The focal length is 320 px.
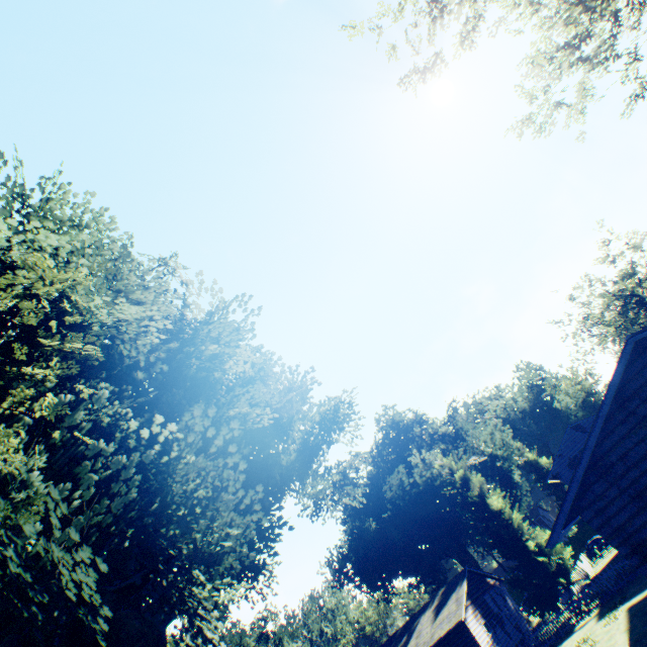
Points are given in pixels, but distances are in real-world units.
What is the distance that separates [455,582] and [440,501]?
14.7m

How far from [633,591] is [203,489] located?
28.0 m

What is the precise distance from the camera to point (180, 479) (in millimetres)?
16234

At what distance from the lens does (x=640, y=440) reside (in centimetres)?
941

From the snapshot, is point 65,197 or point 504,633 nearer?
point 65,197

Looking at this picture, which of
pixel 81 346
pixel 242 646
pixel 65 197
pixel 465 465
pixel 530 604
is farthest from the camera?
pixel 242 646

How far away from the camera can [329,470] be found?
31.0 meters

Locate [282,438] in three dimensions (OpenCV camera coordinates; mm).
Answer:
(-3734, 10463, 29500)

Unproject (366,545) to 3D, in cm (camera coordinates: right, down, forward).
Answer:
(500, 2581, 3762)

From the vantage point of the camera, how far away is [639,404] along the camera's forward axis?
380 inches

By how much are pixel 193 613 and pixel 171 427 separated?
9.20 metres

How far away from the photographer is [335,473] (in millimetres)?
31625

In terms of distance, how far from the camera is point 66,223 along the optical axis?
20.8m

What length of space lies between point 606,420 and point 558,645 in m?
25.5

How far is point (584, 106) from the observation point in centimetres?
1645

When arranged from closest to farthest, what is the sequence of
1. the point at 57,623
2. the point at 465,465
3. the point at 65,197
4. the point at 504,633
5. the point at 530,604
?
1. the point at 57,623
2. the point at 65,197
3. the point at 504,633
4. the point at 530,604
5. the point at 465,465

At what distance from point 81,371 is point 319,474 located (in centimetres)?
2319

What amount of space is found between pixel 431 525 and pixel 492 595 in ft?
30.4

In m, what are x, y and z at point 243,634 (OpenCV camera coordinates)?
(-12.08, 46.73, 48.62)

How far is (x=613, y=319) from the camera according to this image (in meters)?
44.2

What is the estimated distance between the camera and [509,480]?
4506cm

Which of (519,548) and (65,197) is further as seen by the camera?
(519,548)

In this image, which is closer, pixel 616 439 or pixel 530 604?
pixel 616 439
